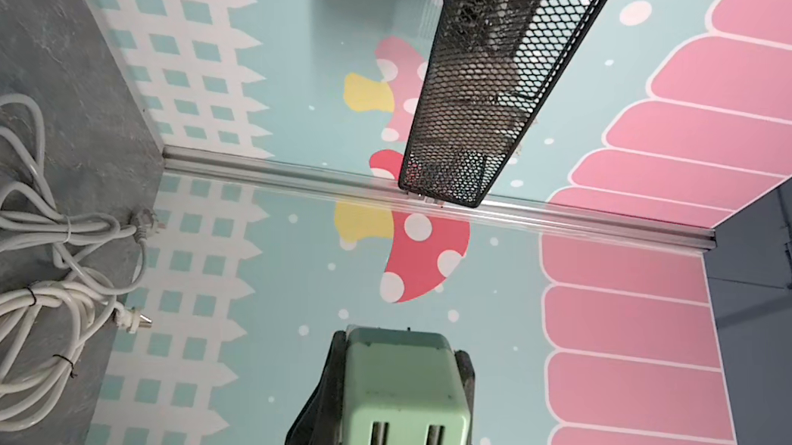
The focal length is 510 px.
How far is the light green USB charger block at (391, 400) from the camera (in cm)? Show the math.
Actual span ≈ 4.0 cm
Edges: (344, 397), (467, 405)
Span in pixels = √((467 − 344)² + (405 − 397)²) = 123 px
Distance from the camera = focal length × actual span / span in pixels = 510 × 4.0 / 123 = 16.6 cm
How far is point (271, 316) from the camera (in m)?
0.769
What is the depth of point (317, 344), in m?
0.762
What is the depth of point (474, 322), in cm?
80.5
